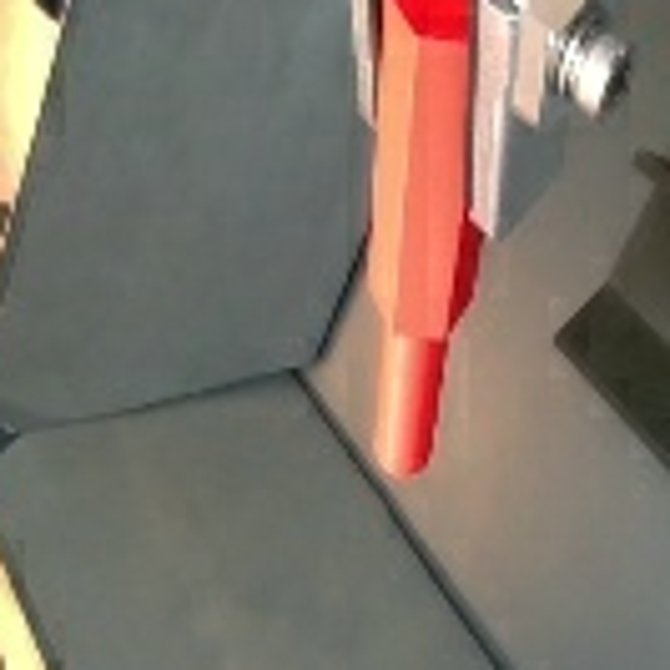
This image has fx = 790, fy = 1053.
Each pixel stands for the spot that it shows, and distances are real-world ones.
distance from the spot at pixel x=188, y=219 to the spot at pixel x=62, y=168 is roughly 8.1 cm
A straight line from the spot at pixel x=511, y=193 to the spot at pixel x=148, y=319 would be 44.3 cm long.
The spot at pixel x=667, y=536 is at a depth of 39.2 cm.
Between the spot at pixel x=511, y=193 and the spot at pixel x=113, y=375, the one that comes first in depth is the spot at pixel x=511, y=193.
